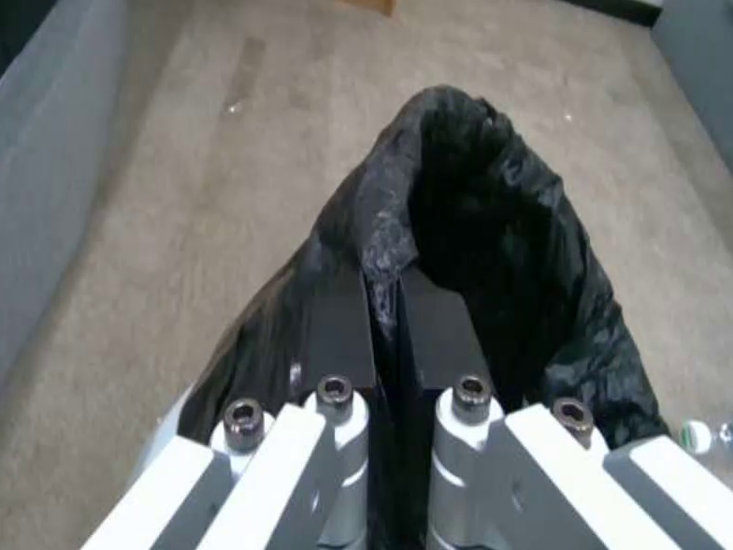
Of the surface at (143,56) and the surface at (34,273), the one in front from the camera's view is the surface at (34,273).
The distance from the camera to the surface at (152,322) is 55 centimetres.
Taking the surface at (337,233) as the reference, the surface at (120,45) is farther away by 60 centimetres.
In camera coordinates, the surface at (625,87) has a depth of 120 centimetres.
